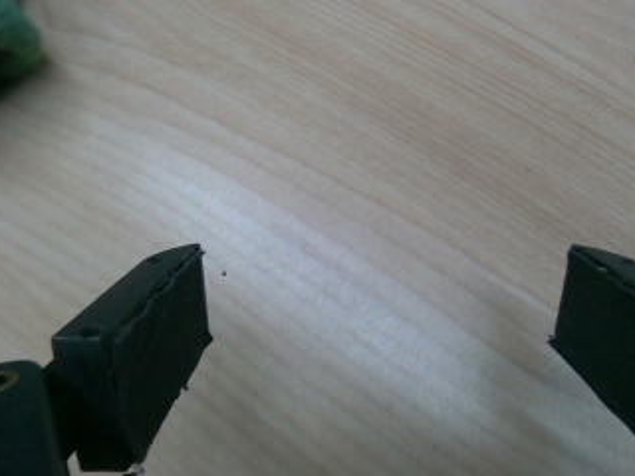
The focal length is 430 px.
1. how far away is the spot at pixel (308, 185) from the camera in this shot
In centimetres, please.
13.4 cm
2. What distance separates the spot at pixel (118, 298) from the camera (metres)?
0.072 m
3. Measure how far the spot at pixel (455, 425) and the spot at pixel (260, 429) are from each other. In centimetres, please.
4.8 cm
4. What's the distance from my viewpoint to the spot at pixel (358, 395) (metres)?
0.109 m
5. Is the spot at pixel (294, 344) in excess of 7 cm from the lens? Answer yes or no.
Yes
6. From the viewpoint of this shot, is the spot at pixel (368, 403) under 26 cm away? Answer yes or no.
Yes
